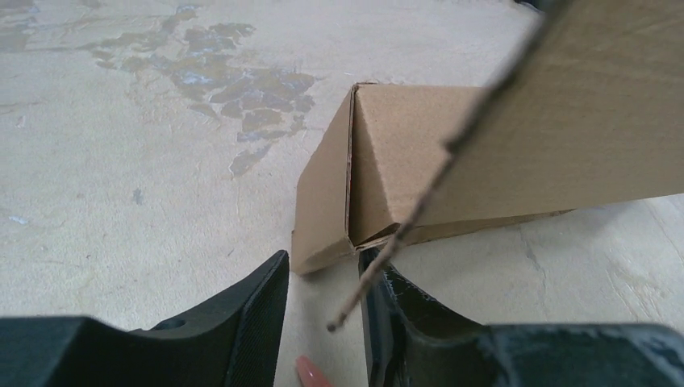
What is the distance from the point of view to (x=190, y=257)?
17.9cm

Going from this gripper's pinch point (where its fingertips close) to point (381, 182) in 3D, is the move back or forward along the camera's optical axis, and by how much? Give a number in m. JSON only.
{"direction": "back", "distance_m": 0.044}

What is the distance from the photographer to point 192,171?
8.26 inches

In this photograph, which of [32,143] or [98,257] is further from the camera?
[32,143]

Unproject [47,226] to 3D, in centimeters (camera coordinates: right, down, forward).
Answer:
(-15.2, 1.6, 17.5)

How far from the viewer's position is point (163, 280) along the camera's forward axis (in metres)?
0.170

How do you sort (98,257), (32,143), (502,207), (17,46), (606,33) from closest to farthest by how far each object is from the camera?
(606,33) → (502,207) → (98,257) → (32,143) → (17,46)

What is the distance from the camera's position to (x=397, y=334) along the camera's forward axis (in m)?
0.078

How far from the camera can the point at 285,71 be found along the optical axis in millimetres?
282

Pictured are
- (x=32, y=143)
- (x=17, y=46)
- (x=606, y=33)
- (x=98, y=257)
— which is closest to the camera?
(x=606, y=33)

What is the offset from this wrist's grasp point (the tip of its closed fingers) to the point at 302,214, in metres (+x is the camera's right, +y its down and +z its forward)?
(-0.013, -0.016, 0.014)

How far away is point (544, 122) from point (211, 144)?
196mm

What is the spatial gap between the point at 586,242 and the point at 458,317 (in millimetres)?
200

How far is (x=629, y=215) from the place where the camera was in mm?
253

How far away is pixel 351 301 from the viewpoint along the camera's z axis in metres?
0.163

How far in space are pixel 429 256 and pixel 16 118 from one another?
0.263 metres

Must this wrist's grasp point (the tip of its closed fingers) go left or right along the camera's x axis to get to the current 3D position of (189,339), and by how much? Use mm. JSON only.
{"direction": "left", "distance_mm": 18}

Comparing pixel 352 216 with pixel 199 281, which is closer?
pixel 352 216

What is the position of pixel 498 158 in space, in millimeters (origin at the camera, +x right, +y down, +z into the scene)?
(38, -9, 88)

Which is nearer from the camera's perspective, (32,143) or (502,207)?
(502,207)

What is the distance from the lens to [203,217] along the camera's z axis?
0.194 metres

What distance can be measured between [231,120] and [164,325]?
0.615 feet

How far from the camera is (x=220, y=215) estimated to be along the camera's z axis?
19.6cm

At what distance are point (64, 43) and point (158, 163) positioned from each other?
5.65 inches

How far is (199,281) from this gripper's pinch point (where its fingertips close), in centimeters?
7.3

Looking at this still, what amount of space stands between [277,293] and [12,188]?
173 millimetres

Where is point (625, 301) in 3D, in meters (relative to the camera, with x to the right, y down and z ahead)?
(0.170, 0.065, 0.209)
